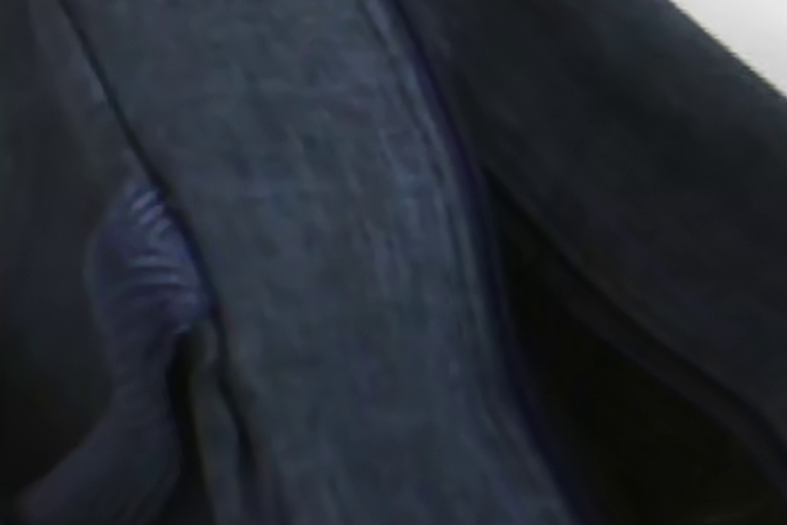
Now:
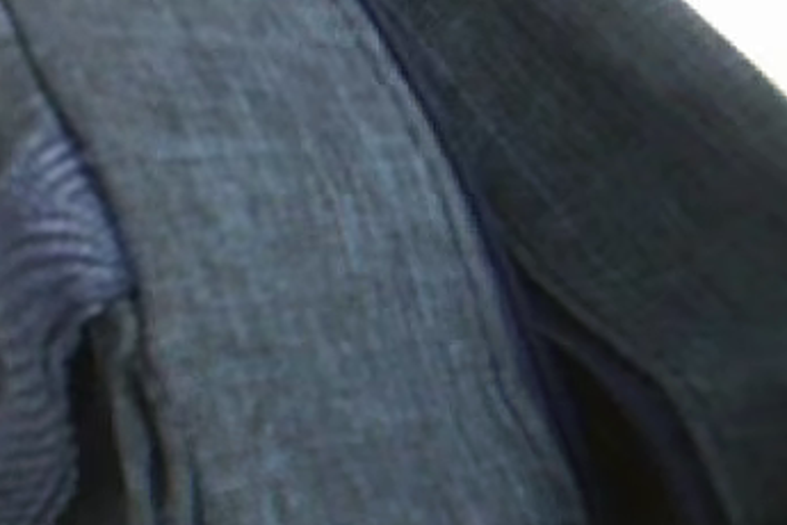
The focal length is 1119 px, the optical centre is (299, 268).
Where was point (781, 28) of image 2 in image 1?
out of view
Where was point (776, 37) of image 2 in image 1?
out of view
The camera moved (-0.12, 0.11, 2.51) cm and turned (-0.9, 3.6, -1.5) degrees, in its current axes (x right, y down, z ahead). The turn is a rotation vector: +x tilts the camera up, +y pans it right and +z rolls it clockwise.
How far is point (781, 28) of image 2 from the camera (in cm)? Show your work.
Same point in image 1: out of view, so can't triangulate
Depth by eye ≈ 52.8 cm
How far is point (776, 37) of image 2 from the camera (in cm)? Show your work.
Same point in image 1: out of view, so can't triangulate
Depth by eye ≈ 52.0 cm
